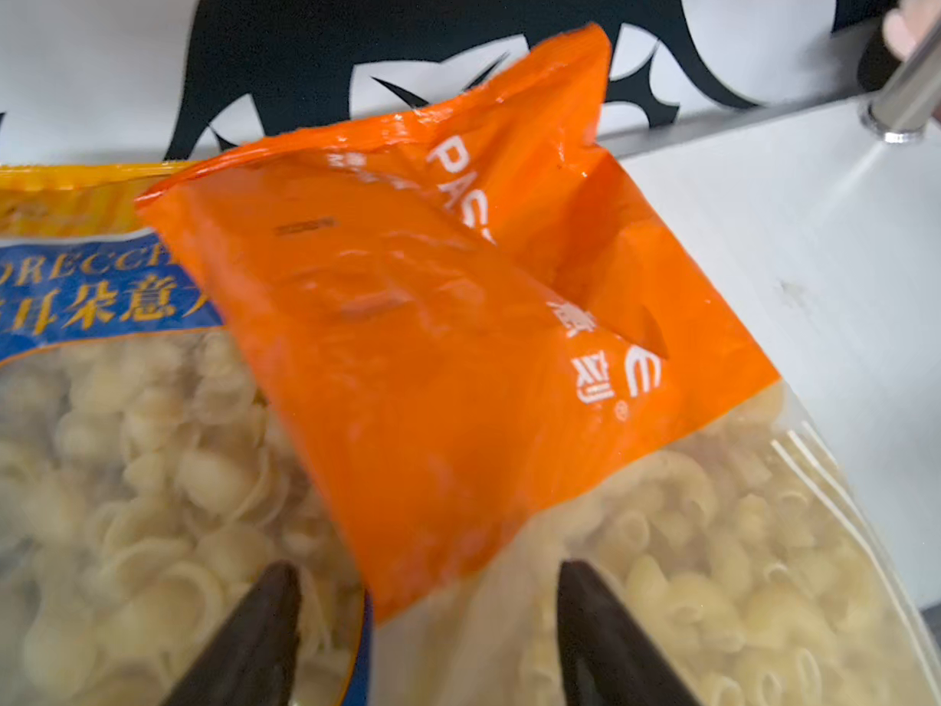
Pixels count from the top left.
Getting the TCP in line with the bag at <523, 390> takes 1.0 in to the right and 0.5 in up.
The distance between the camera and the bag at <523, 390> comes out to 4.9 in.
